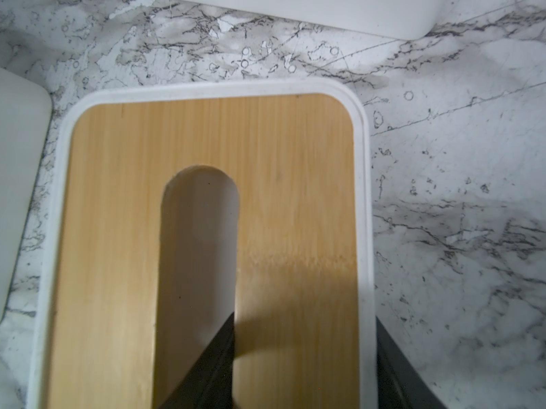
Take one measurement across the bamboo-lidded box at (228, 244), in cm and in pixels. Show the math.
Real size ≈ 12.1 cm
Edge pixels: (47, 246), (371, 243)
Size in the image = √((371 - 47)² + (246 - 243)²) = 324 px
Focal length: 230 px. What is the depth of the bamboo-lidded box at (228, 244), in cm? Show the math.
Distance = focal length · real size / size in the image = 230 · 12.1 / 324 = 8.6 cm
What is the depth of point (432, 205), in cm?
13.5
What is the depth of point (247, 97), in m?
0.086
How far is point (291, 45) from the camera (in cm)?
15.5
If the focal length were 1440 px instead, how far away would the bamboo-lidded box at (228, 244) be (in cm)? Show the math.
Distance = focal length · real size / size in the image = 1440 · 12.1 / 324 = 53.8 cm
